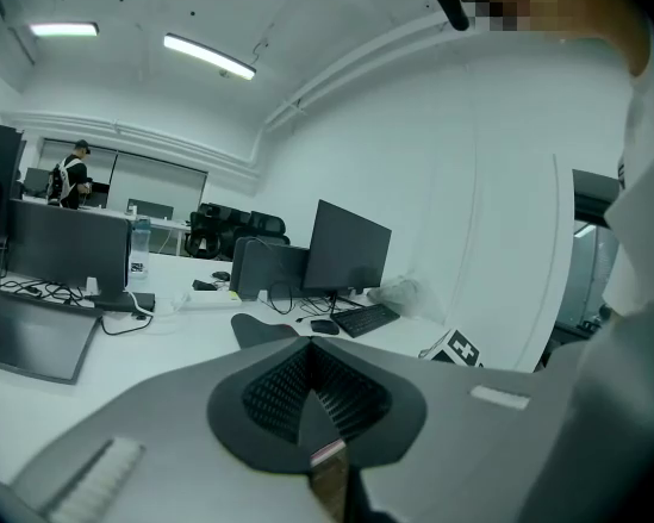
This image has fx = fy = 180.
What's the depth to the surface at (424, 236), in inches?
about 45.7 inches
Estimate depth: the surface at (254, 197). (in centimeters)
about 339.2 centimeters
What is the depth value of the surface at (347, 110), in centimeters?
about 175.7 centimeters
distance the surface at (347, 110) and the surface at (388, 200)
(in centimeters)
about 141.5 centimeters
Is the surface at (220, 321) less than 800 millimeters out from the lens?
yep
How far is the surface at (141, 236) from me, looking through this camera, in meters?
about 0.470 meters
